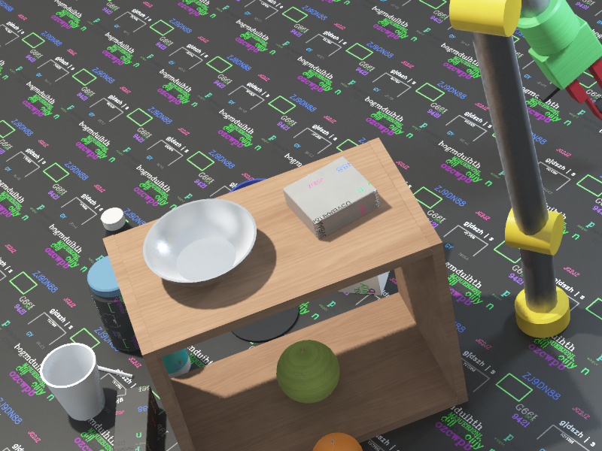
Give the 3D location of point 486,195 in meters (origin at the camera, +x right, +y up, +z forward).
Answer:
(0.261, 0.043, 2.016)

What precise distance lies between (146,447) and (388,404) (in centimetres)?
30.2

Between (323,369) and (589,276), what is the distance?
1.272ft

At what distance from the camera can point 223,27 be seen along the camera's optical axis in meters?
2.41

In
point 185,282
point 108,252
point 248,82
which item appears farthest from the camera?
point 248,82

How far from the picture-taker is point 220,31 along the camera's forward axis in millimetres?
2407

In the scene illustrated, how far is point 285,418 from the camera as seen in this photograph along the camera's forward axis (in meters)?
1.78

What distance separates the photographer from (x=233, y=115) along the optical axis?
7.360 ft

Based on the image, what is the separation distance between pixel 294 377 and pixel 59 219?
567mm

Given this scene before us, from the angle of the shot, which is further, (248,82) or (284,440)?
(248,82)

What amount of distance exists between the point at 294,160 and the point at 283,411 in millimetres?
482

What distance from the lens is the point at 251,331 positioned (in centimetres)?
191.0

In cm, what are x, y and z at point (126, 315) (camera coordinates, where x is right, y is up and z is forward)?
(-22.9, -11.8, 187.2)

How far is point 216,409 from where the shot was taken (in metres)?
1.81

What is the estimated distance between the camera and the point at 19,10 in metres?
2.56

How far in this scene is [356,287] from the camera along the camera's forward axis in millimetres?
1918

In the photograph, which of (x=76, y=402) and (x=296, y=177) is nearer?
(x=296, y=177)
